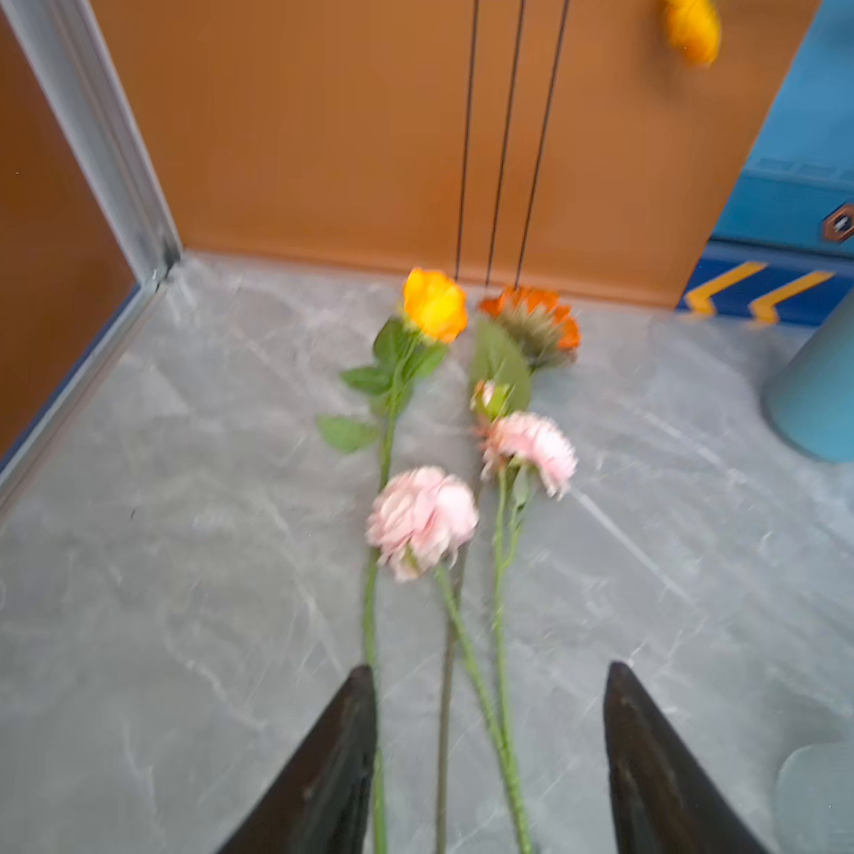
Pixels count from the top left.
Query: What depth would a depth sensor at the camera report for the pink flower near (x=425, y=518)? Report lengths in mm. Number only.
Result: 316
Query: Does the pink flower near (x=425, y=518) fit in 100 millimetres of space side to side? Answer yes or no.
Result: Yes.
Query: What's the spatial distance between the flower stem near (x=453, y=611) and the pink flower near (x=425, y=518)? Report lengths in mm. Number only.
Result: 66
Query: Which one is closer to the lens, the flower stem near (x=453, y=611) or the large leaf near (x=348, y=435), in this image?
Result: flower stem
